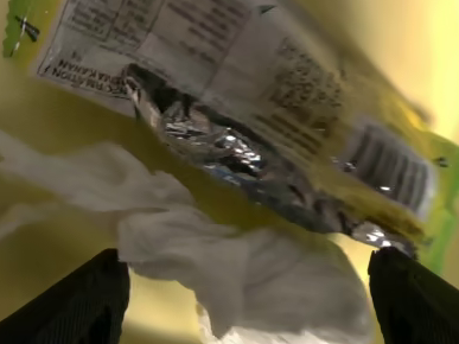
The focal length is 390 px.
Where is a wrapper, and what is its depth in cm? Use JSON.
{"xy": [154, 25], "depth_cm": 8.3}
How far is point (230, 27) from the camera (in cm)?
8.6
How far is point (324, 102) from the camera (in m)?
0.092
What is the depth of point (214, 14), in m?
0.085
